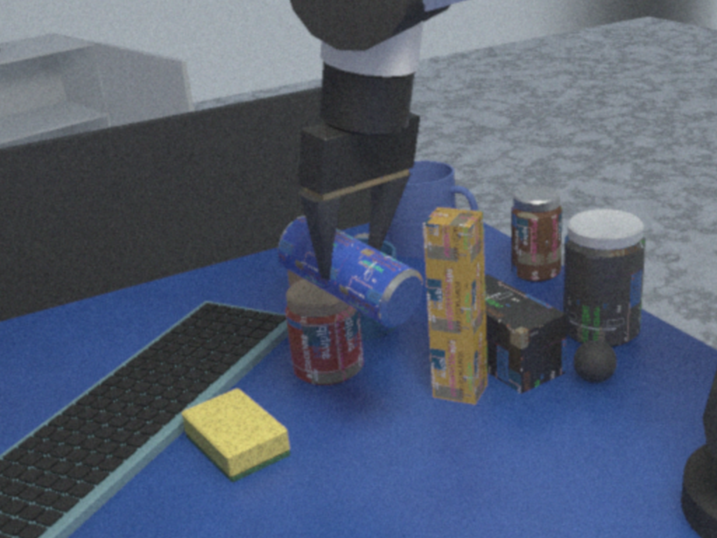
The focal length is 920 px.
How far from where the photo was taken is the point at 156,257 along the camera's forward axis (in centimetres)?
143.0

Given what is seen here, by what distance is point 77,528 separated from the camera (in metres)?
0.785

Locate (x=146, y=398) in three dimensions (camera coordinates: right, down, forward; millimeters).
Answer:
(-210, 129, 930)

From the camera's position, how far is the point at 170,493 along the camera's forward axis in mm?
816

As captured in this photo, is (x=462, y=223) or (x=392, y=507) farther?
(x=462, y=223)

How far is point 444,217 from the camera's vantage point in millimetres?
840

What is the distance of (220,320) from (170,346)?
7.2 centimetres

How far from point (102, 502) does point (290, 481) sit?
0.529ft

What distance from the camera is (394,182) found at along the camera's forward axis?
2.588ft

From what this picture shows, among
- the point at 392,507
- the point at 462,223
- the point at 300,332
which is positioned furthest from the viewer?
the point at 300,332

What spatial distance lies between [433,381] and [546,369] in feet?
0.379

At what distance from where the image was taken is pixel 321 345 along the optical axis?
0.927 m

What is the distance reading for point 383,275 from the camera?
0.761 m

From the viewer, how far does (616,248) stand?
0.921 metres

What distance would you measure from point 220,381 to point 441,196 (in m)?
0.401

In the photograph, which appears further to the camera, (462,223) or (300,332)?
(300,332)

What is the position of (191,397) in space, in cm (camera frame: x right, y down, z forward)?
(-16.5, 12.7, 92.4)

